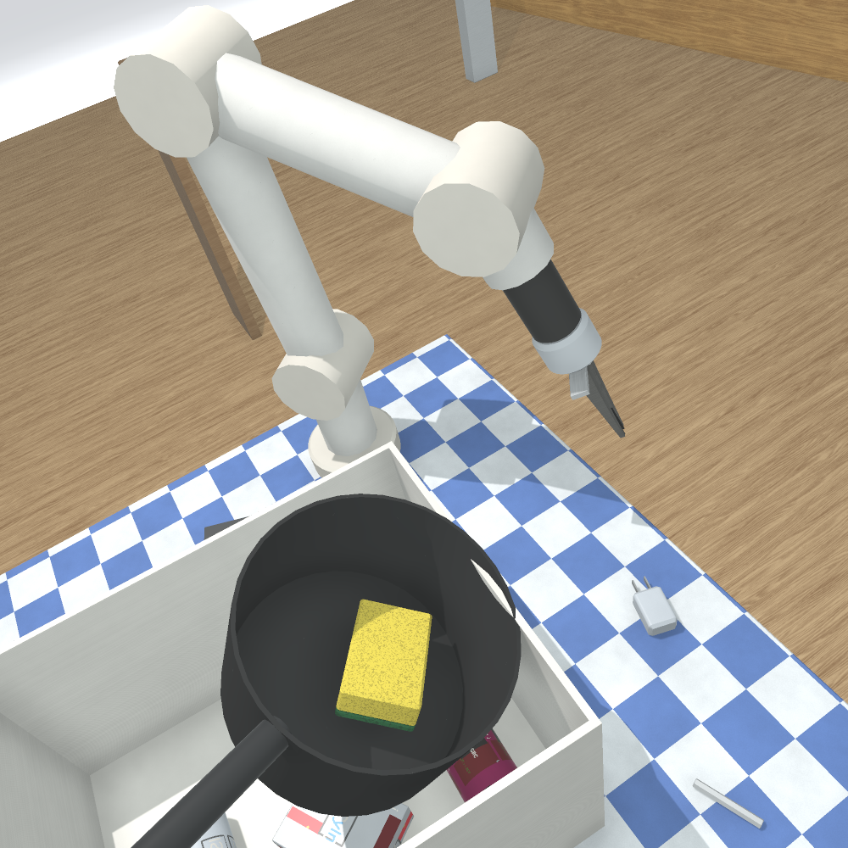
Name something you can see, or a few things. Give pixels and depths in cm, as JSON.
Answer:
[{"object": "pot", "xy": [309, 652], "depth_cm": 60.3}, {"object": "sponge", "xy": [386, 666], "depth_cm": 56.4}]

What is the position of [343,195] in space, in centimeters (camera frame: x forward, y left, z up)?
(305.5, 32.3, 91.2)

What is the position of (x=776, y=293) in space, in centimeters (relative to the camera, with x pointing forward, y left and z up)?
(222.1, -102.2, 37.8)

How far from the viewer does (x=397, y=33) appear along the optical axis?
13.552 feet

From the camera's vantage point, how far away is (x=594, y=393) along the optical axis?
741 mm

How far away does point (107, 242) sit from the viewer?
10.307 feet

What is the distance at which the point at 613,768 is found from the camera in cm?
67.2

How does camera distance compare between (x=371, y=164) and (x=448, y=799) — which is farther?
(x=448, y=799)

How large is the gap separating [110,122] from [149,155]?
580mm

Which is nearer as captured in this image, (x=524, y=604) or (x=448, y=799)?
(x=448, y=799)

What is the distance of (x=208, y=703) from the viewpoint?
77.5 cm

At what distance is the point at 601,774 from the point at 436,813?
189 mm

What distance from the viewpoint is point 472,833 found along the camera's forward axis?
0.491 meters

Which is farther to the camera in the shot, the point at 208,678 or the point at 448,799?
the point at 208,678

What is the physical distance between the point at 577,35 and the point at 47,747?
3.860 metres

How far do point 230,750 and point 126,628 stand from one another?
0.179 meters

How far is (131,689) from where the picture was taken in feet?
2.313

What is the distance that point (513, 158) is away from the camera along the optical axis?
1.963 ft
